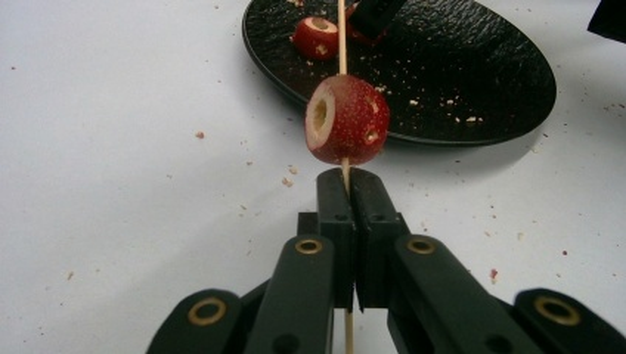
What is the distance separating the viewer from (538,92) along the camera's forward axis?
199mm

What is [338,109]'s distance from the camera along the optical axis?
9.0cm

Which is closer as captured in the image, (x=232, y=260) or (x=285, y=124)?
(x=232, y=260)

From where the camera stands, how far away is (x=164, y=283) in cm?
12.2

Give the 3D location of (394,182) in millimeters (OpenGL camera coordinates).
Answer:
(42, -3, -166)

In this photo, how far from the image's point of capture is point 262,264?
0.131m

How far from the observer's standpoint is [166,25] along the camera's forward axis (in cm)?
23.2

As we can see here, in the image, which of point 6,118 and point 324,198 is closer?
point 324,198

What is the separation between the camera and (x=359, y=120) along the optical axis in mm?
88

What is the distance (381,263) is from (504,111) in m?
0.160

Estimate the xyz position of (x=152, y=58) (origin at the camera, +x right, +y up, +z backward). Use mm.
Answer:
(-104, 77, -206)

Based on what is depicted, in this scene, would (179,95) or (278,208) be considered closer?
(278,208)

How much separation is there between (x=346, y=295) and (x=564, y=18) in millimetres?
405

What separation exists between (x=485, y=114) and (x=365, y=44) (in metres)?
0.096

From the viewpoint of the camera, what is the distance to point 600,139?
8.26 inches

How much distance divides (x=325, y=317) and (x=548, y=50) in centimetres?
33.5

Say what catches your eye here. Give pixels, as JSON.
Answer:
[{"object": "thin wooden skewer", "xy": [343, 46]}]

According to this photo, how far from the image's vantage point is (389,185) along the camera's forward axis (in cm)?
16.5
